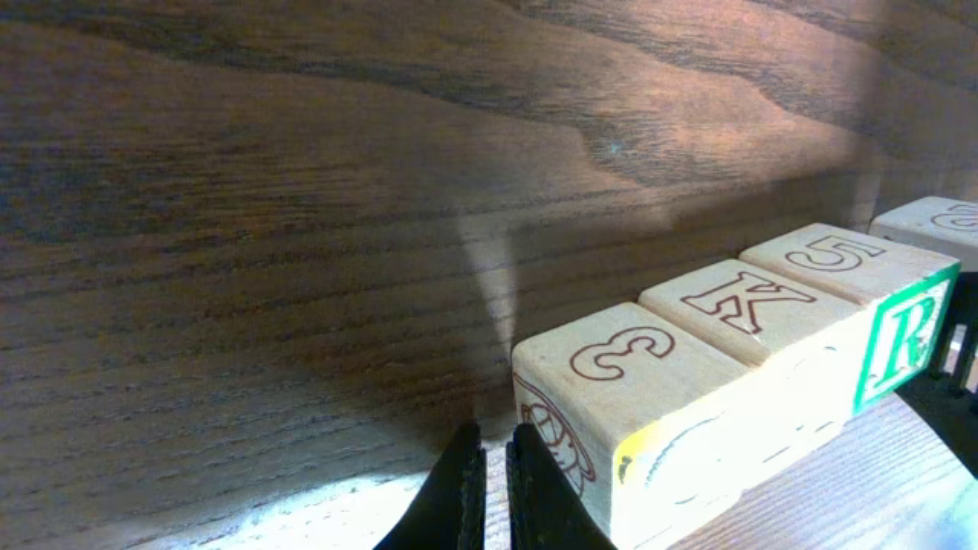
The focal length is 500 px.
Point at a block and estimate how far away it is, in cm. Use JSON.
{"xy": [894, 277], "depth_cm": 9.9}
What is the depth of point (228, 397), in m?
0.073
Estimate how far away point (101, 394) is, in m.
0.065
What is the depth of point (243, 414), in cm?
7.5
